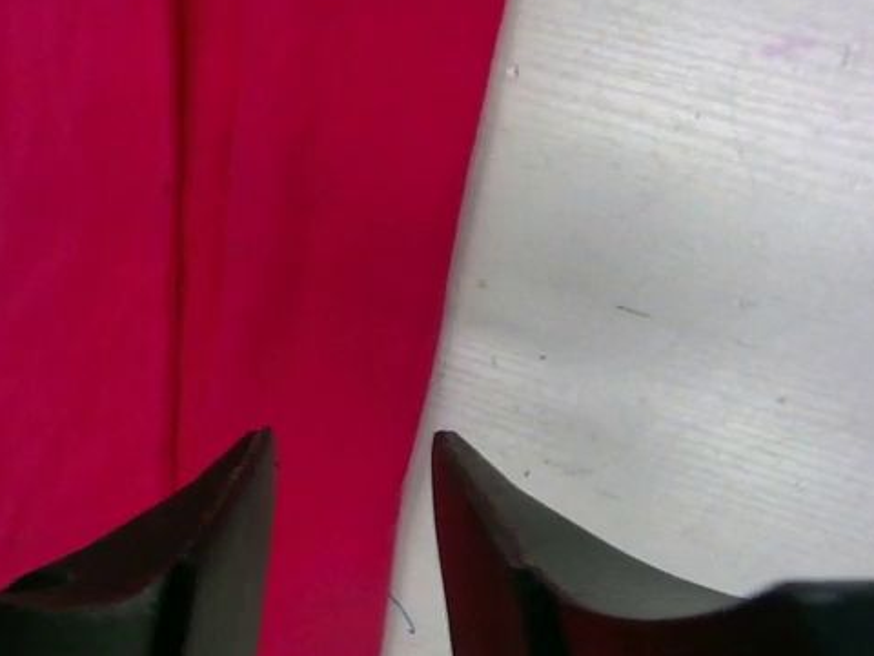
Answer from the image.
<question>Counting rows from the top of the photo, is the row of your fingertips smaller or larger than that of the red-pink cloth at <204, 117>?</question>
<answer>Larger.</answer>
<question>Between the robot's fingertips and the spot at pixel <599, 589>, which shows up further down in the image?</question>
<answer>The spot at pixel <599, 589>.</answer>
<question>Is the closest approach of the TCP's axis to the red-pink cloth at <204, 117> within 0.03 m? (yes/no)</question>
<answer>No.</answer>
